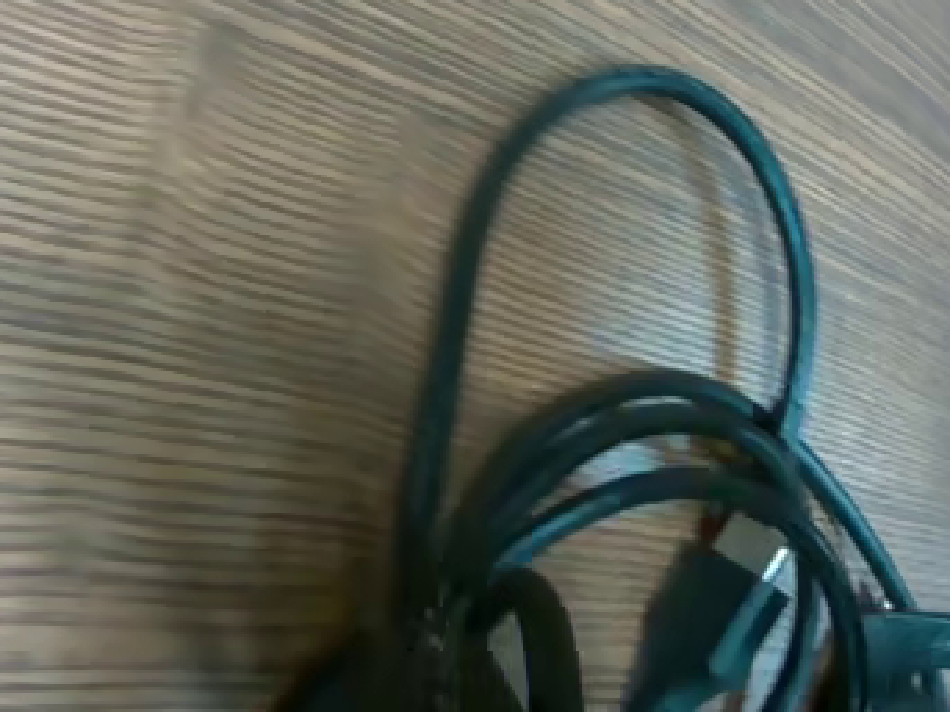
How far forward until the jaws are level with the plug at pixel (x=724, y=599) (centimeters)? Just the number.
7.7

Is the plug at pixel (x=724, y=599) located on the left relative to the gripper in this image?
No.

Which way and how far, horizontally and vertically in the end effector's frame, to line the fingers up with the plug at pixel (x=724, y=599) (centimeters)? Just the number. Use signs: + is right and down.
(5.9, 5.8)

